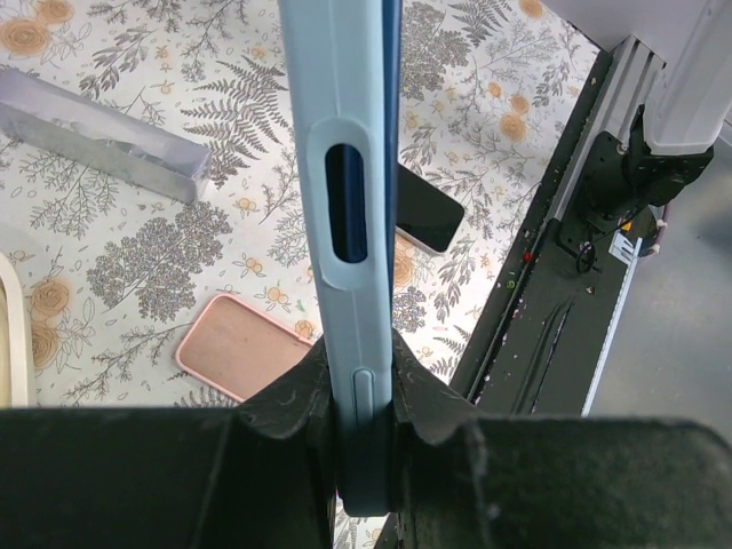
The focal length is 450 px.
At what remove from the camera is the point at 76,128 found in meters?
0.359

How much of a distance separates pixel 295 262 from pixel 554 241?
1.029 ft

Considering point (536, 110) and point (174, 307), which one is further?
point (536, 110)

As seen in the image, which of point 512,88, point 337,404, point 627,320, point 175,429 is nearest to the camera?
point 175,429

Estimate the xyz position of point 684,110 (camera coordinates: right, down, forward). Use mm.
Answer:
(278, -147, 386)

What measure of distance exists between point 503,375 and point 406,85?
35.4 centimetres

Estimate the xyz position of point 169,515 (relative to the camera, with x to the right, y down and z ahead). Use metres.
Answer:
(-0.013, 0.016, 0.030)

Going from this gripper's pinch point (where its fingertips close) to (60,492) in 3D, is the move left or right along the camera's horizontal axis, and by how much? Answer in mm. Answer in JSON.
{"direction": "left", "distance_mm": 20}

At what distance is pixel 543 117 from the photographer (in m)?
0.590

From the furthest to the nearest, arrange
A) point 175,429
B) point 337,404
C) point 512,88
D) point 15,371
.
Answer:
point 512,88
point 15,371
point 337,404
point 175,429

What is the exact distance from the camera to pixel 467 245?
0.502m

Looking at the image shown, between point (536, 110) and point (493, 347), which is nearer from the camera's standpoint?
point (493, 347)

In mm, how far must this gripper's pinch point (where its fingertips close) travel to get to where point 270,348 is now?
273

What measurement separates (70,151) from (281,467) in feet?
1.435

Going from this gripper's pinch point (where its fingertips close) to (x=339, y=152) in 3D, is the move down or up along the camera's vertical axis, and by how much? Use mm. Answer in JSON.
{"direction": "up", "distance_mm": 36}

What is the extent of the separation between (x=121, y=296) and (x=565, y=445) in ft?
1.362

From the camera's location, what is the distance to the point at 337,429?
0.305 feet

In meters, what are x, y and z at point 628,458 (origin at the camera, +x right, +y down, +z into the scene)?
(0.019, 0.013, 0.032)

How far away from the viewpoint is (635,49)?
686mm

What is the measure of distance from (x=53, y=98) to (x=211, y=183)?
138 millimetres

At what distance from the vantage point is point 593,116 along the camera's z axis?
0.621m

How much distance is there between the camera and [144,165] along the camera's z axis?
1.227ft

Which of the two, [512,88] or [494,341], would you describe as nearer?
[494,341]

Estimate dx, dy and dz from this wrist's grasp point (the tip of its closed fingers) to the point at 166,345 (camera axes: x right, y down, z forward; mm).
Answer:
(-171, 39, 233)

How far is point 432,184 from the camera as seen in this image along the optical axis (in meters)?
0.508

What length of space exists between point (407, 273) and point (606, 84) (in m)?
0.457

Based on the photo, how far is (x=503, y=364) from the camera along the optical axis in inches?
18.79
